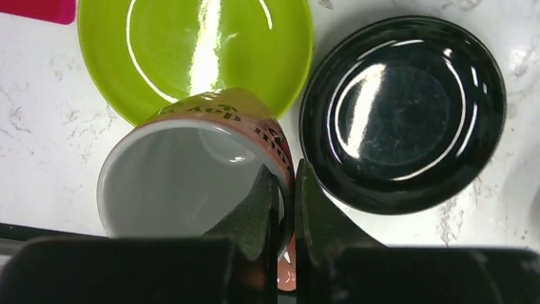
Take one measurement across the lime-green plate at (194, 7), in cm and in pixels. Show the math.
Physical span ≈ 14.7 cm
Edge pixels: (78, 23), (308, 9)
Span in the image = √((308 - 78)² + (23 - 9)²) = 230 px
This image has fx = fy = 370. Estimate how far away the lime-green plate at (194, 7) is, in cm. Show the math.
Depth = focal length · physical span / span in the image = 370 · 14.7 / 230 = 23.6 cm
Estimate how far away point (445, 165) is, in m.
0.287
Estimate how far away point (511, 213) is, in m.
0.320
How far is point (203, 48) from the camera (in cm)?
25.7
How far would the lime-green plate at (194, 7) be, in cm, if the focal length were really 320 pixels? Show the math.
Depth = focal length · physical span / span in the image = 320 · 14.7 / 230 = 20.5 cm
